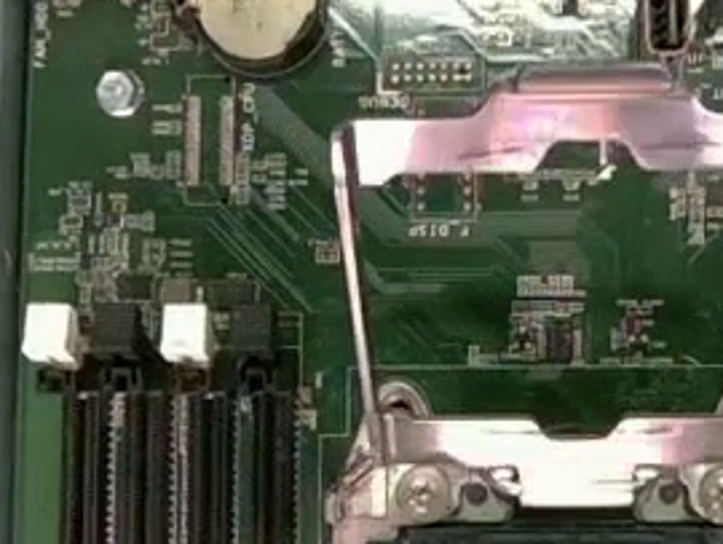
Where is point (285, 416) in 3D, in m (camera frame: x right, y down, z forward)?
(-0.012, 0.023, 0.171)

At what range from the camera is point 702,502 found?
0.16 m

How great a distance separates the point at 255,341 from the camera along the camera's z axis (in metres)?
0.16

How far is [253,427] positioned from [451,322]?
0.04 m

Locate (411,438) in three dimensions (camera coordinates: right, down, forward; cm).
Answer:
(0.8, 2.6, 16.6)

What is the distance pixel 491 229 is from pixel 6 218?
0.259 feet

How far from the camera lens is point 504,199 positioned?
17.1cm

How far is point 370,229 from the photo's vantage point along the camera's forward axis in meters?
0.17

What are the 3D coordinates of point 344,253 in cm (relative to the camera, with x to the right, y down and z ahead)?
(-0.2, -0.3, 17.0)

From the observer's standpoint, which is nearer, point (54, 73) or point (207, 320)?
point (207, 320)

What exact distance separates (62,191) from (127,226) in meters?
0.01

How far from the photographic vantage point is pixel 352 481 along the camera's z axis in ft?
0.55

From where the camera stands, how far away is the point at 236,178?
0.18m

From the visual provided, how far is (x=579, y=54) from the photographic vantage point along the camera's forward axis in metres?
0.17

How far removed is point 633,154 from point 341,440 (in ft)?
0.21

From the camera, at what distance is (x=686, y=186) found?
0.546 feet

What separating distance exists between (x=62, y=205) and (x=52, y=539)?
5.4 cm

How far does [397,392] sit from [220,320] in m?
0.03

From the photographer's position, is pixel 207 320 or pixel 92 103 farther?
pixel 92 103

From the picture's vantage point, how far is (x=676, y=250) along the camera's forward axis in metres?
0.17
